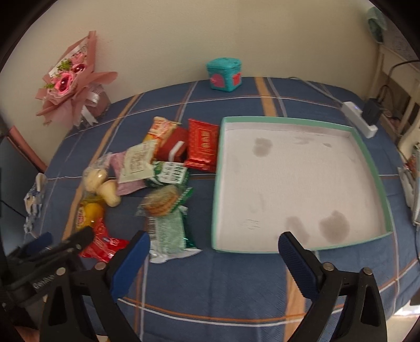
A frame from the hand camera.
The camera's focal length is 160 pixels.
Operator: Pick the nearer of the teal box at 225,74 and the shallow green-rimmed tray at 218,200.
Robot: The shallow green-rimmed tray.
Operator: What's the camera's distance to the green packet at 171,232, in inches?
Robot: 7.7 inches.
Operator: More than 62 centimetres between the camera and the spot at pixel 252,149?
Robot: No.
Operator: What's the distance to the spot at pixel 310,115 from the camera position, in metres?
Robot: 0.302 metres.
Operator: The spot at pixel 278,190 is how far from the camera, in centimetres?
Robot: 22.6 centimetres.
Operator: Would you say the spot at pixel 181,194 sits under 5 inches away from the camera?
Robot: No.
